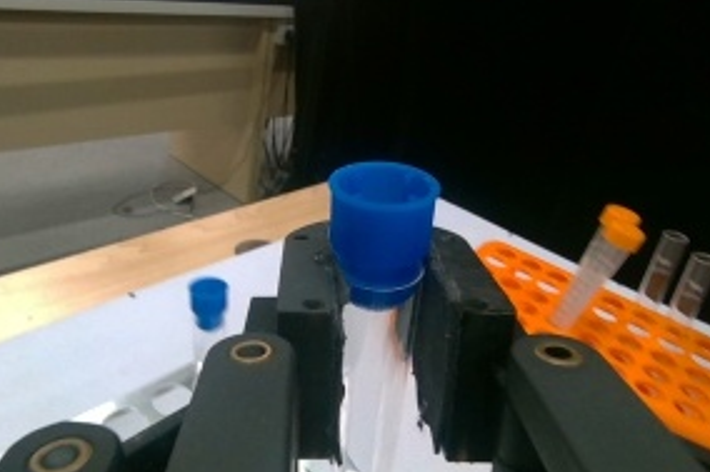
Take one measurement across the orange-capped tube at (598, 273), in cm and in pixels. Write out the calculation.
Real size ≈ 8.0 cm
Edges: (576, 321), (629, 211)
Size in the image = sqrt((629 - 576)^2 + (321 - 211)^2) = 122 px
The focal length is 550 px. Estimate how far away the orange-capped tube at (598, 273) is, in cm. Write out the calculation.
Depth = focal length * real size / size in the image = 550 * 8.0 / 122 = 36.1 cm
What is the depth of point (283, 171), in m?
2.02
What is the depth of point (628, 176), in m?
1.05
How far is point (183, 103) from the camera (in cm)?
169.9
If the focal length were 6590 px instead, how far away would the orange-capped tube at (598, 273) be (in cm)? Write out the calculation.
Depth = focal length * real size / size in the image = 6590 * 8.0 / 122 = 432.1 cm
